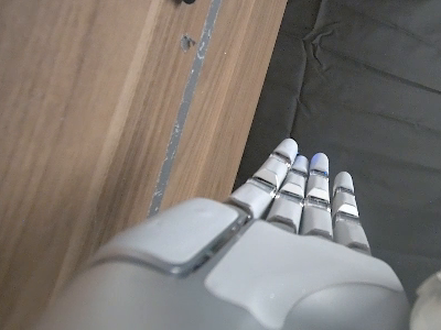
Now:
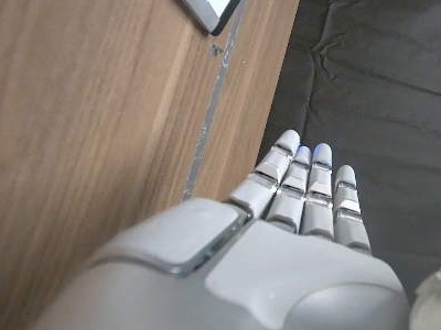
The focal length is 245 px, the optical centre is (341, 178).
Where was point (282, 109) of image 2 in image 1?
[271, 100]
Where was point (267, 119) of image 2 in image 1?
[254, 111]
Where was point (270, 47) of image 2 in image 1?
[257, 36]
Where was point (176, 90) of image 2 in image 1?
[139, 88]
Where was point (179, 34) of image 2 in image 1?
[138, 26]
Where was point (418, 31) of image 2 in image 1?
[416, 23]
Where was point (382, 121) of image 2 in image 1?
[375, 117]
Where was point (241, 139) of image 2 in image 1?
[225, 133]
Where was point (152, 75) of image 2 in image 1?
[105, 73]
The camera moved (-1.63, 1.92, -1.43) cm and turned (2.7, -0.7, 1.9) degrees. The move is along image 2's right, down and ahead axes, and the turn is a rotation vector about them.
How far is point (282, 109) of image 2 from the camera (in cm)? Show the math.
Same point in image 1: (271, 100)
Lens distortion: small, but non-square pixels can throw off triangulation
Estimated depth ≈ 56.1 cm
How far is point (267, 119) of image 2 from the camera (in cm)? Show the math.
Same point in image 1: (254, 111)
Lens distortion: small, but non-square pixels can throw off triangulation
Estimated depth ≈ 54.3 cm
